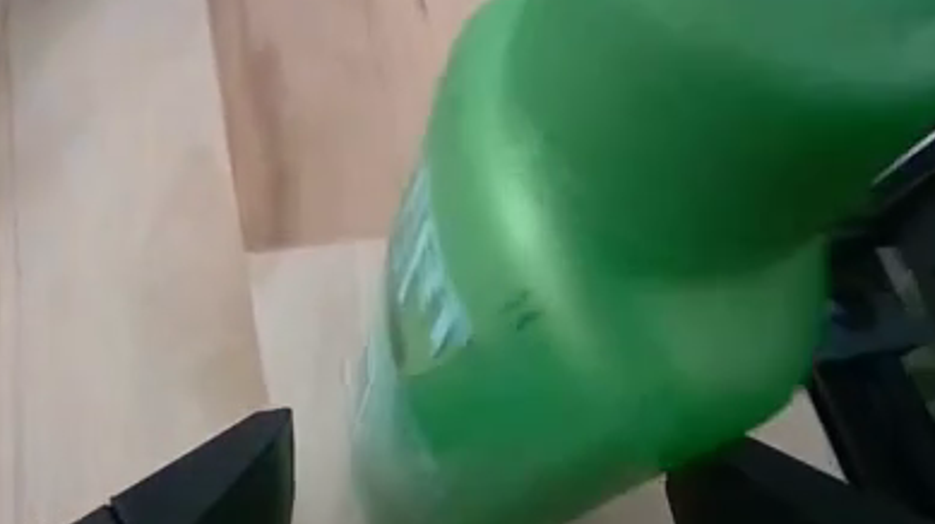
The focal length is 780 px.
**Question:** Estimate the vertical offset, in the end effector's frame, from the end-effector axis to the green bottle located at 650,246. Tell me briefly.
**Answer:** A correction of 1.7 inches up.

